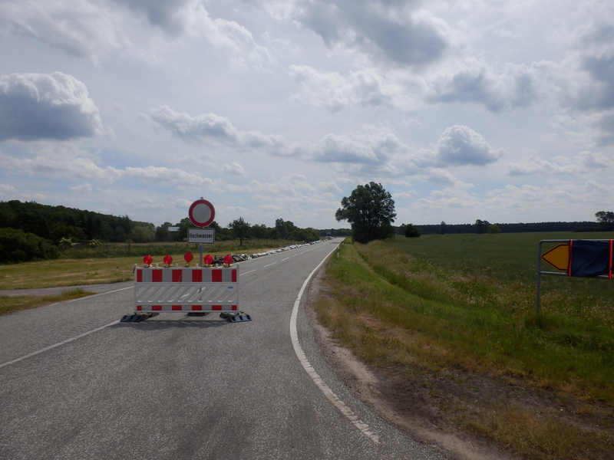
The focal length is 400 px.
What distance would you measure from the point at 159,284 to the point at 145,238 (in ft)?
239

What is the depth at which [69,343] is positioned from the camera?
6.85 m

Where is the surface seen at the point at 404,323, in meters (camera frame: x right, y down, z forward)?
(2.11, 2.05, 8.71)

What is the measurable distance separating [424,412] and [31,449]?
3.75 meters

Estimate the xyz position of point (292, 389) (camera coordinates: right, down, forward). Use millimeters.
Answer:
(-182, 1949, 4871)

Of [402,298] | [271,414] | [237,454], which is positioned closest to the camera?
[237,454]

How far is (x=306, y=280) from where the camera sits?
1806 cm

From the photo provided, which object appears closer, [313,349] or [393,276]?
[313,349]

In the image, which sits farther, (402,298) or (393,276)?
(393,276)

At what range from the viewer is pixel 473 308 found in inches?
482

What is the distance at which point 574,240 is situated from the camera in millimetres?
8656

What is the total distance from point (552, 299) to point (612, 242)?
4572 millimetres

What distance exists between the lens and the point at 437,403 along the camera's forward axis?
4594 millimetres

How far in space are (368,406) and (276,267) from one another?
2070 centimetres

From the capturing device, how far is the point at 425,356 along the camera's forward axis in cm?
622

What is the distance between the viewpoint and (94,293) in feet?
45.6

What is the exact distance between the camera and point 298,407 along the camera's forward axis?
4.36 meters

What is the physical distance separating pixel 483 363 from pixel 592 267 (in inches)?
152

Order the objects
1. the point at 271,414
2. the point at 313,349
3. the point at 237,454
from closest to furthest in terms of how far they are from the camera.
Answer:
1. the point at 237,454
2. the point at 271,414
3. the point at 313,349

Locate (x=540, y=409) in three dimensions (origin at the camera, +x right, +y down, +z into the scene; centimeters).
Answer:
(265, 203, 453)

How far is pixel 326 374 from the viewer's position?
5492mm

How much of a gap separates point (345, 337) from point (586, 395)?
148 inches

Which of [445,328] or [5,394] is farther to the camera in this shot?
[445,328]
